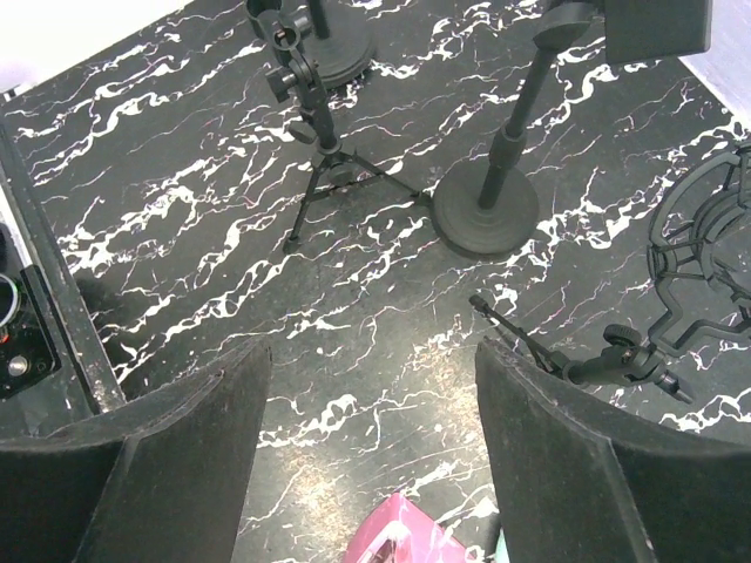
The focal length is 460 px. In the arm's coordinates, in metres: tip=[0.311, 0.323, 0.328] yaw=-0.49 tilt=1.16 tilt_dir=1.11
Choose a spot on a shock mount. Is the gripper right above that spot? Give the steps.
Shock mount: at (704, 252)
Where the gripper would land: (398, 398)
Offset right in the image ≈ 0.149 m
Offset up in the image ≈ 0.051 m
Image right, in the arm's axes = (cos(yaw), sin(yaw)) = (cos(-0.49), sin(-0.49)) = (0.882, -0.471)
Image up, in the arm's axes = (-sin(yaw), cos(yaw)) = (0.471, 0.882)
Move = offset right × image right + offset up × image up = 0.149 × (0.882, -0.471) + 0.051 × (0.471, 0.882) = (0.155, -0.025) m
Target = tip + move = (0.311, 0.323) + (0.155, -0.025) = (0.466, 0.298) m
Length of the move = √(0.155² + (-0.025)²) = 0.157 m
Lined up (within 0.02 m)? 0.157 ≥ 0.02, so no
